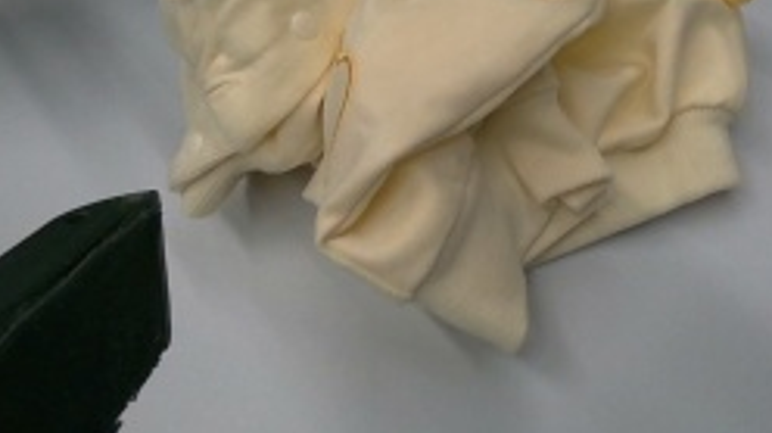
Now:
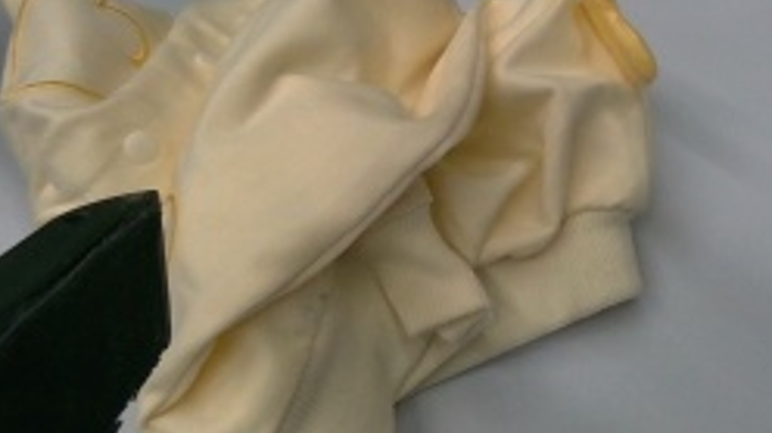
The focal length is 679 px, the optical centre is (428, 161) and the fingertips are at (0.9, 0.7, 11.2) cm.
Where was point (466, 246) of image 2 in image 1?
[587, 131]
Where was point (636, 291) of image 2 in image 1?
[735, 182]
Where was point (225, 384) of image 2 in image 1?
[394, 212]
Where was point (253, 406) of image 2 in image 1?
[419, 232]
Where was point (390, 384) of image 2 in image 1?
[519, 248]
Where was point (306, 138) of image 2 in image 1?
[465, 10]
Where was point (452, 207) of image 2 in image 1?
[575, 96]
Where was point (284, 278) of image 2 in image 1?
[450, 121]
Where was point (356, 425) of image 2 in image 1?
[497, 269]
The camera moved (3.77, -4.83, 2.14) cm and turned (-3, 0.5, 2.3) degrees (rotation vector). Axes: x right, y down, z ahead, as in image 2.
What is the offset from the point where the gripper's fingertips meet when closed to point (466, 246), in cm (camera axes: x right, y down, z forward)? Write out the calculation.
In image 1: (587, 131)
Lens distortion: small
Corrected for the turn = (587, 131) rotated by (3, -0.5, -2.3) degrees = (579, 89)
Parallax in y = 89 - 246 = -157 px
Pixels from centre = 89 - 161 = -72 px
Depth = (focal length × move down - pixels from centre × move ahead) / parallax = (679 × (-4.83) - (-72) × 2.14) / (-157) = (-3279.57 - (-154.08)) / (-157) = -3125.49 / (-157) = 19.9 cm
Right of the camera = (x - centre x) × depth / focal length = (466 - 428) × 19.9 / 679 = 1.1 cm
Down from the camera = (y - centre y) × depth / focal length = (246 - 161) × 19.9 / 679 = 2.5 cm
From the fingertips = (right, down, depth) - fingertips = (1.1, 2.5, 19.9) - (0.9, 0.7, 11.2) = (0.2, 1.8, 8.7) cm
Between the fingers? no
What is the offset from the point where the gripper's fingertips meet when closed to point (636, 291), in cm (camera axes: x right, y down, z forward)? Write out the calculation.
In image 1: (735, 182)
Lens distortion: small
Corrected for the turn = (735, 182) rotated by (3, -0.5, -2.3) degrees = (728, 134)
Parallax in y = 134 - 291 = -157 px
Pixels from centre = 134 - 161 = -27 px
Depth = (focal length × move down - pixels from centre × move ahead) / parallax = (679 × (-4.83) - (-27) × 2.14) / (-157) = (-3279.57 - (-57.78)) / (-157) = -3221.79 / (-157) = 20.5 cm
Right of the camera = (x - centre x) × depth / focal length = (636 - 428) × 20.5 / 679 = 6.3 cm
Down from the camera = (y - centre y) × depth / focal length = (291 - 161) × 20.5 / 679 = 3.9 cm
From the fingertips = (right, down, depth) - fingertips = (6.3, 3.9, 20.5) - (0.9, 0.7, 11.2) = (5.4, 3.2, 9.3) cm
Between the fingers? no
